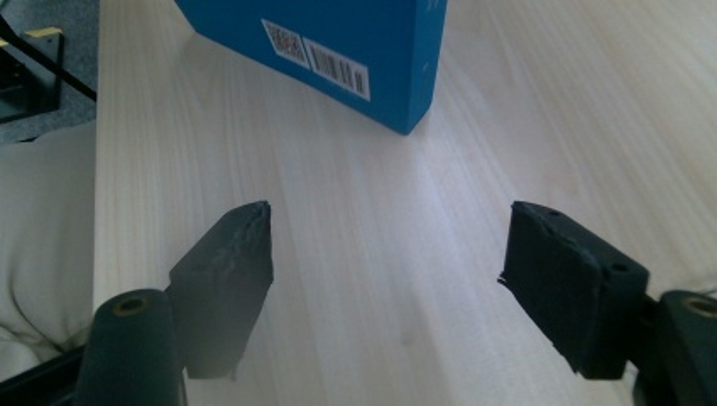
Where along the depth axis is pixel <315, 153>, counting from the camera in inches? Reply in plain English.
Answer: Pixel <315, 153> lies at roughly 8.5 inches from the camera.
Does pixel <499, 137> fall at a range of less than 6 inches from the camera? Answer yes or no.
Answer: no
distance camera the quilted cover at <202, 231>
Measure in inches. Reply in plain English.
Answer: The camera can't see the quilted cover from here.
